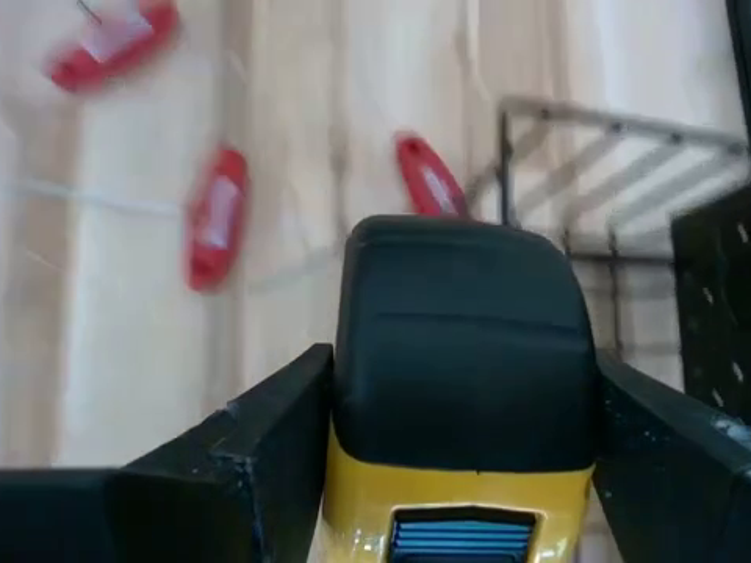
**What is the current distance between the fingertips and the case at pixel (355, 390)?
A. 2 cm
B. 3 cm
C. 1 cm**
B

